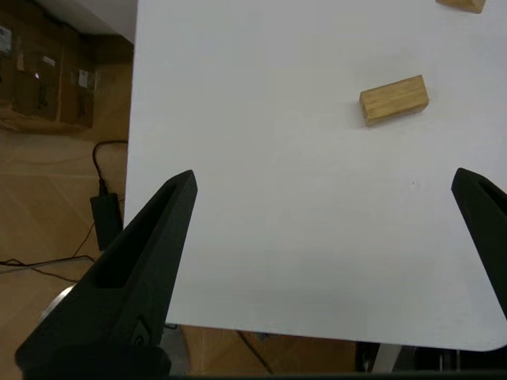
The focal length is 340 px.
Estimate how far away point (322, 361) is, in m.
1.076
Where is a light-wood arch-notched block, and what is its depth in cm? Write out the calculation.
Pixel: (394, 99)
Edges: (361, 110), (426, 90)
Apparent size = √((426 − 361)² + (110 − 90)²) = 68 px
Actual size ≈ 6.4 cm
Depth = focal length × actual size ÷ apparent size = 340 × 6.4 ÷ 68 = 32.0 cm
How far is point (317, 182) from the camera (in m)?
0.363
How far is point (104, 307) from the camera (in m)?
0.069
